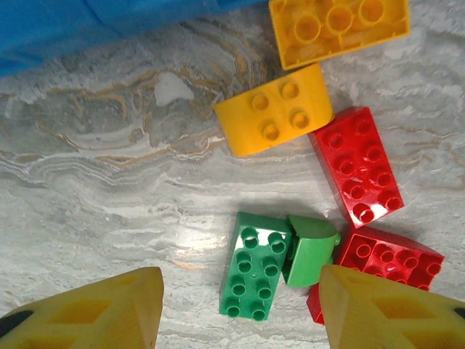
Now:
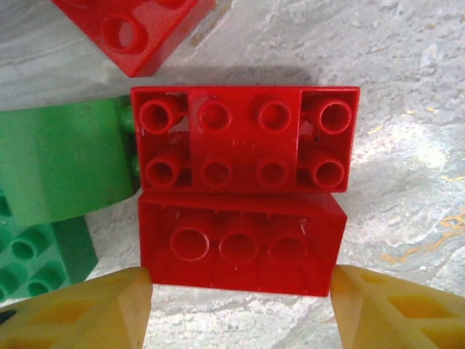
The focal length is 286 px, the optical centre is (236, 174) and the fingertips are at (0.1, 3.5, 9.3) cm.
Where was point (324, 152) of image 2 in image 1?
[423, 281]
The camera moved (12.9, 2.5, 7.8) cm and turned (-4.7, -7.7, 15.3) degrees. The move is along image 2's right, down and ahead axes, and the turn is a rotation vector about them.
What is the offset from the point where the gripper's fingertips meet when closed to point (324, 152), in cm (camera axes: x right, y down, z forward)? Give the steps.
In image 1: (423, 281)
Lens distortion: small
Corrected for the turn = (423, 281) rotated by (4.7, 7.7, -15.3) degrees = (500, 203)
Shift in x = 500 - 324 = 176 px
Pixels from centre = 500 - 236 = 264 px
Depth = (focal length * move right - pixels from centre * move ahead) / shift = (286 * 12.9 - 264 * 7.8) / 176 = (3689.4 - 2059.2) / 176 = 1630.2 / 176 = 9.3 cm
Right of the camera = (x - centre x) * depth / focal length = (324 - 236) * 9.3 / 286 = 2.9 cm
Down from the camera = (y - centre y) * depth / focal length = (152 - 174) * 9.3 / 286 = -0.7 cm
Offset = (right, down, depth) - fingertips = (2.9, -0.7, 9.3) - (0.1, 3.5, 9.3) = (2.8, -4.2, 0.0) cm
If I closed now, would that point be between the fingertips? no
